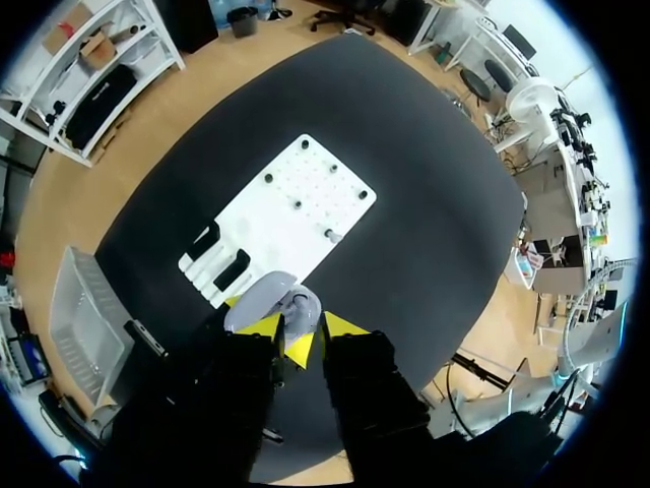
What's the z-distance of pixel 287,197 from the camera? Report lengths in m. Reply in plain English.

The range from the camera to pixel 287,197 is 0.314 m.

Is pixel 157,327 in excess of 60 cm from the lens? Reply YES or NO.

NO.

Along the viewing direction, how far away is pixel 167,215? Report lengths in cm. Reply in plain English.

The camera is separated from pixel 167,215 by 30.3 cm.

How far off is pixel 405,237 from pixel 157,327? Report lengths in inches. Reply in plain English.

Pixel 157,327 and pixel 405,237 sit about 17.9 in from each other.

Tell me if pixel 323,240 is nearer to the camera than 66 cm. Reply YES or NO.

YES.

